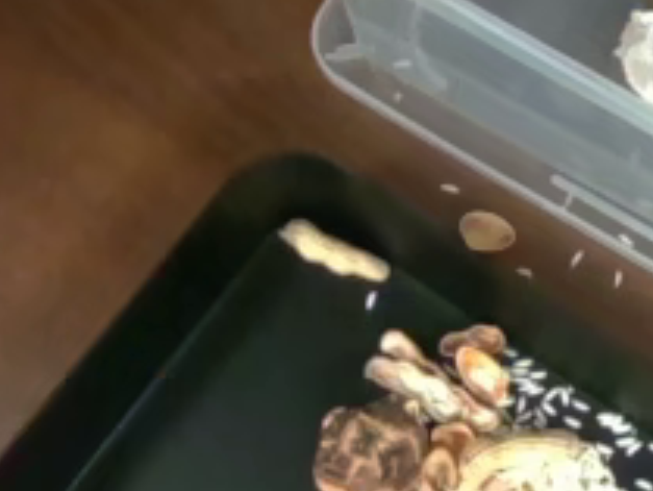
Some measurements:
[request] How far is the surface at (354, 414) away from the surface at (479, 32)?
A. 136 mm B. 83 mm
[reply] A.
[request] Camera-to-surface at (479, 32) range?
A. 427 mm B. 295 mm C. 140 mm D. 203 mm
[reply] B.
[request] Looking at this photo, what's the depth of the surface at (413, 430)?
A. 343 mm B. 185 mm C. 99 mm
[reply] A.
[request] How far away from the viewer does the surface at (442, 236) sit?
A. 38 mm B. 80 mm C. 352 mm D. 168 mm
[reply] C.
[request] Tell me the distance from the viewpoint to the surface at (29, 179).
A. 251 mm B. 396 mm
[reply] B.
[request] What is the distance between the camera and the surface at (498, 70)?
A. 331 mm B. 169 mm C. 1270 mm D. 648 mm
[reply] A.
